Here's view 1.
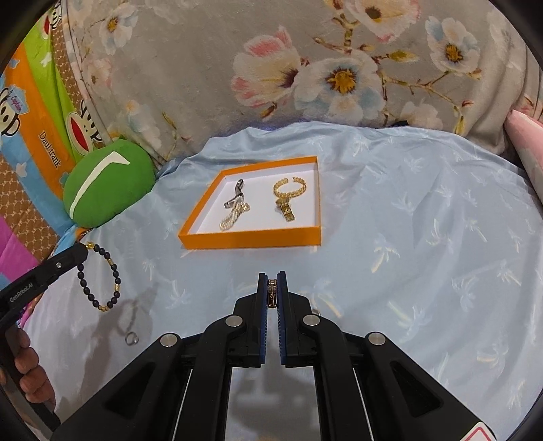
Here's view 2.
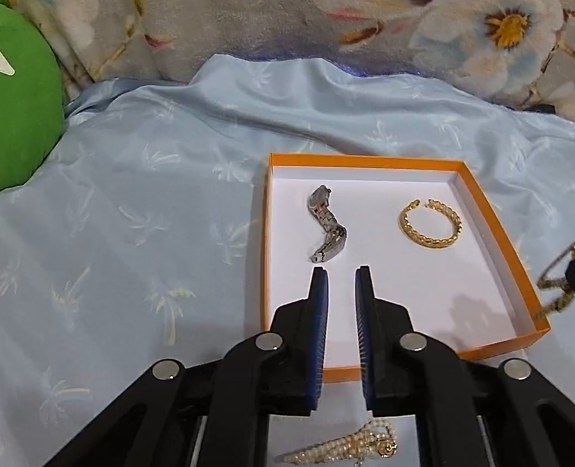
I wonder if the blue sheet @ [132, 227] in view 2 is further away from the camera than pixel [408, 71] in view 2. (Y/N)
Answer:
N
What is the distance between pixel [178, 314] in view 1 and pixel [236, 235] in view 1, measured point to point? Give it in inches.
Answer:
approximately 5 inches
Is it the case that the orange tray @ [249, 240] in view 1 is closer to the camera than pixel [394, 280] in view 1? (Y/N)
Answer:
N
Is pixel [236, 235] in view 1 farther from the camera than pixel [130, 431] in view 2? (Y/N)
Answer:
Y
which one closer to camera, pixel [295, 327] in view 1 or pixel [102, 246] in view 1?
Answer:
pixel [295, 327] in view 1
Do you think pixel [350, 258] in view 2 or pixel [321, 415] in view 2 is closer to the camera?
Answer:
pixel [321, 415] in view 2
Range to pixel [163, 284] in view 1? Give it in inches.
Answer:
approximately 10 inches
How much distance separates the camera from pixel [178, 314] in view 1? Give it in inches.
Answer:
approximately 9 inches
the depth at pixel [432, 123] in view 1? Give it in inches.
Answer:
approximately 15 inches
